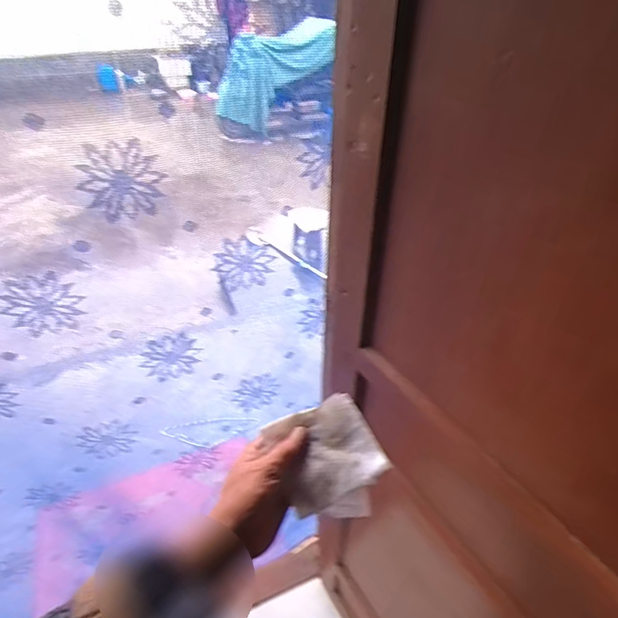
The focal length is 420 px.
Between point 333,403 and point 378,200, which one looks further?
point 378,200

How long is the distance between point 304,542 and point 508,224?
1.033m

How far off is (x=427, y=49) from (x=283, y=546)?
110.2 cm

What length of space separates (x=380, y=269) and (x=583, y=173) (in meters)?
0.221

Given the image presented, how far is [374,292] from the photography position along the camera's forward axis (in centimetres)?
49.7

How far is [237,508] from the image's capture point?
335 mm

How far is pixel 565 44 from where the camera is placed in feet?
0.883

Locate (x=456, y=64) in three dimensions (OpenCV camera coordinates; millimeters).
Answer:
(112, -186, 323)

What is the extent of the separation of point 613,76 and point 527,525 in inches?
20.01

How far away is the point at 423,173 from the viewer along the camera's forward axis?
0.388 meters

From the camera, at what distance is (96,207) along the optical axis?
0.391 m

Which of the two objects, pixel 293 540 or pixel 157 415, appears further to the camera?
pixel 293 540

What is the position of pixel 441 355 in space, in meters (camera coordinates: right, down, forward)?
(0.136, 0.048, 0.437)

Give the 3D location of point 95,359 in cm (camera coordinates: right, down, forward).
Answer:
(-27.1, 6.4, 53.8)

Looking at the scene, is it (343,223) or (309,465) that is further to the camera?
(343,223)

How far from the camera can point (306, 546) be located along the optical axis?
3.621 feet

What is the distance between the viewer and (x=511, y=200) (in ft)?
1.097

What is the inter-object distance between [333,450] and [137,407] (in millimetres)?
371

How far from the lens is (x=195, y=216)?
49.8 centimetres

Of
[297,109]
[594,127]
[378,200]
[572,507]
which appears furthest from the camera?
[297,109]

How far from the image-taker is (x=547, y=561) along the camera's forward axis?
518mm

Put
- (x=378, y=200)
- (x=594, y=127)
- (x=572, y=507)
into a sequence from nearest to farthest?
1. (x=594, y=127)
2. (x=572, y=507)
3. (x=378, y=200)

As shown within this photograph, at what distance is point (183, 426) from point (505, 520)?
1.577ft
